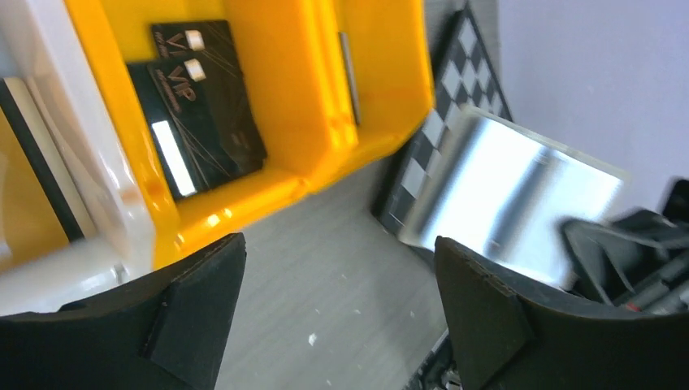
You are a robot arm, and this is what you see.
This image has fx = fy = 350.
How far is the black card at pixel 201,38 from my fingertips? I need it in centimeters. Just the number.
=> 16.7
